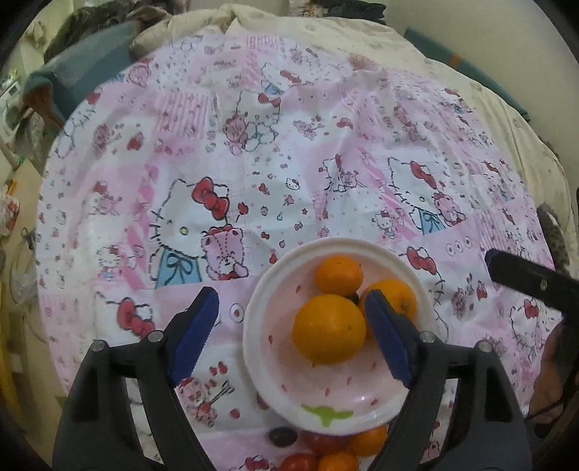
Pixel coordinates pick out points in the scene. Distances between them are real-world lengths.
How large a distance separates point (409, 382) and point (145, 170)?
32.4 centimetres

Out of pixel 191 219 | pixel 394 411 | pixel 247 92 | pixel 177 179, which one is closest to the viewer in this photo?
pixel 394 411

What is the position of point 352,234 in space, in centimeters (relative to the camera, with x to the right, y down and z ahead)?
(7.1, 0.3, 25.0)

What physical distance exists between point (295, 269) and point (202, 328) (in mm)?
131

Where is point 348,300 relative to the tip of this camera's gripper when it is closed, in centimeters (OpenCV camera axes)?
(5.0, 2.4, 5.2)

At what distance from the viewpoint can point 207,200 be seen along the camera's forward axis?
9.28 inches

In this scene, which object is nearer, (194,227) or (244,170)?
(194,227)

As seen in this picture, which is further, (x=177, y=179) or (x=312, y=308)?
(x=177, y=179)

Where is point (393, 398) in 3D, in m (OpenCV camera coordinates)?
(0.101, 0.163, 0.156)

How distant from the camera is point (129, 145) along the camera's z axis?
0.777 feet

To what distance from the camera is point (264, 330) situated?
18.4 centimetres

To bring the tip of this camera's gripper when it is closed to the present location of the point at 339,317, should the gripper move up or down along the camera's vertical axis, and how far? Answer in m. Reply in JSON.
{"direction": "down", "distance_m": 0.032}

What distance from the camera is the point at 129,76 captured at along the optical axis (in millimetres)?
228

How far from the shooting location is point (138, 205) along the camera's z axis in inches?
8.48

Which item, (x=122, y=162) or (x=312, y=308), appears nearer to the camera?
(x=312, y=308)

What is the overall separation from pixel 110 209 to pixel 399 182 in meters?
0.39

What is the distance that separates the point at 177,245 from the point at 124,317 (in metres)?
0.09

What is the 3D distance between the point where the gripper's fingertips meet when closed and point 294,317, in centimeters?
8.5

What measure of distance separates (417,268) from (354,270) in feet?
0.32

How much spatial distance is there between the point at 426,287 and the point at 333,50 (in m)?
0.77

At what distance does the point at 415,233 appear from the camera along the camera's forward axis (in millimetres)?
260

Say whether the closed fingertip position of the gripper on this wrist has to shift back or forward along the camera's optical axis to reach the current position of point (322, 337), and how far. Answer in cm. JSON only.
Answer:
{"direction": "forward", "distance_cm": 2.5}

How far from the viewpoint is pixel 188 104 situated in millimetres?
296

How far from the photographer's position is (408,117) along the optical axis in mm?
340

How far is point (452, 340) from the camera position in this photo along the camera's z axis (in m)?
0.20

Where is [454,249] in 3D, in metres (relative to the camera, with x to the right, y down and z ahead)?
(0.228, 0.024, 0.250)

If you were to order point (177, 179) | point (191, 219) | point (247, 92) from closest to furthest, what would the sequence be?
point (191, 219), point (177, 179), point (247, 92)
